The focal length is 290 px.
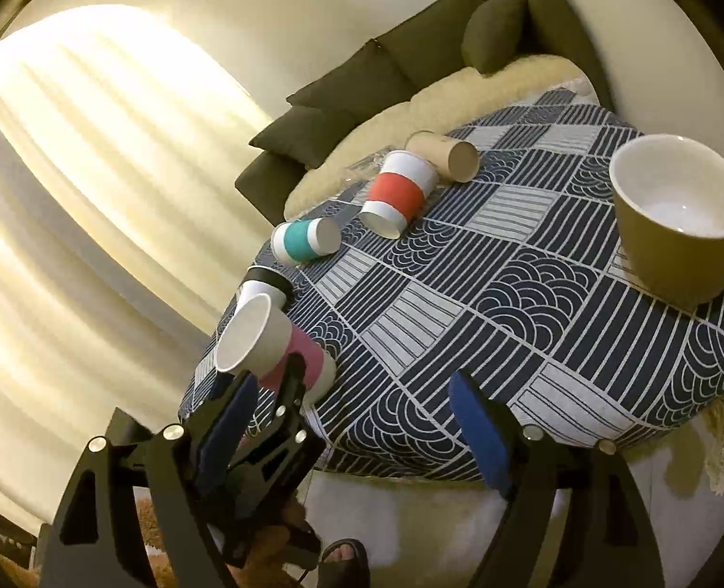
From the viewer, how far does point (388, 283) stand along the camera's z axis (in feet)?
0.985

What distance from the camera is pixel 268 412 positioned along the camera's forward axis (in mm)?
280

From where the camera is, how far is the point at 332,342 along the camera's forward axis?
0.965 feet

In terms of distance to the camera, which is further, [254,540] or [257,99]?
[257,99]

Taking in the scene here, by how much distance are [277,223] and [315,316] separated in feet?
2.858

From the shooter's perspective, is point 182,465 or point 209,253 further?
point 209,253

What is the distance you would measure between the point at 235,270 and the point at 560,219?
3.875ft

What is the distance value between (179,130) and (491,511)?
68.18 inches

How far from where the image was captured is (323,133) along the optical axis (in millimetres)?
1067

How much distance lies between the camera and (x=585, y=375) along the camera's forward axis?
12.2 cm

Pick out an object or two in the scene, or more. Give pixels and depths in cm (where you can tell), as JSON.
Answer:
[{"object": "yellow mug", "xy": [669, 220]}, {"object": "pink-banded cup", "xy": [269, 344], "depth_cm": 20.3}]

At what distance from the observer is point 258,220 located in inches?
51.23

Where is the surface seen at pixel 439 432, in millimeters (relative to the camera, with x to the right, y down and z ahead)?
(49, 86, 163)

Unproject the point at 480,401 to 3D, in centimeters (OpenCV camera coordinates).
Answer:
(4.1, 3.7, 9.0)

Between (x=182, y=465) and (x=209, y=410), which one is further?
(x=209, y=410)

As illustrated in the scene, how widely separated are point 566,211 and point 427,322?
0.516 feet

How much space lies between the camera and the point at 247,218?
4.116ft

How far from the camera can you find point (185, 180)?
1027 millimetres
